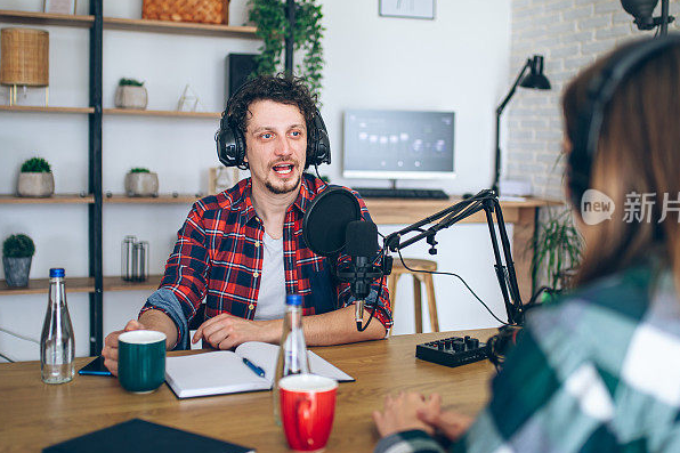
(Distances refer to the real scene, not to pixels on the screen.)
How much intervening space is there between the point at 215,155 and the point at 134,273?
0.76 meters

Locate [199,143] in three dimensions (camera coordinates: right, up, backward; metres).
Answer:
(-0.76, 0.45, -3.98)

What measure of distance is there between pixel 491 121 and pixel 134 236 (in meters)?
2.27

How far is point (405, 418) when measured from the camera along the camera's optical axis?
1123 mm

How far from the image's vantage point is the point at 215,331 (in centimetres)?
166

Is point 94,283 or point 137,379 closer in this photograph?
point 137,379

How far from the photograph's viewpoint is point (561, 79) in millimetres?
4157

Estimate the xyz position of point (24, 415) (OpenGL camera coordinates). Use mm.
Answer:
(-525, -315, -1261)

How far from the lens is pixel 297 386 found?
1123mm

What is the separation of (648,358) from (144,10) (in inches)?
134

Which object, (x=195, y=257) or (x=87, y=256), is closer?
(x=195, y=257)

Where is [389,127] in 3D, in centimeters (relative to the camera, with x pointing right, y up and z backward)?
(28, 57, -415)

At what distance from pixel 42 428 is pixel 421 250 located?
3.43m

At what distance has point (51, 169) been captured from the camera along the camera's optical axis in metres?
3.77

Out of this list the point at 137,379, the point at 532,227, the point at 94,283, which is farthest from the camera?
the point at 532,227

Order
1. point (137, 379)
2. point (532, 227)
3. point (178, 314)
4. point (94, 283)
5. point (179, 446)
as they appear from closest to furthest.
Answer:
point (179, 446), point (137, 379), point (178, 314), point (94, 283), point (532, 227)

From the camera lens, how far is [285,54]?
362cm

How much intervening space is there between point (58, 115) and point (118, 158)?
35 centimetres

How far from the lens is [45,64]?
11.5 feet

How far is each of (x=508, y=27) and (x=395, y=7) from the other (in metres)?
0.79

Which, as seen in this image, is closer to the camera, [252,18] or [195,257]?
[195,257]

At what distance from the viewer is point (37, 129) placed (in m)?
3.73

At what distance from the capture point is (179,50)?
12.8 ft
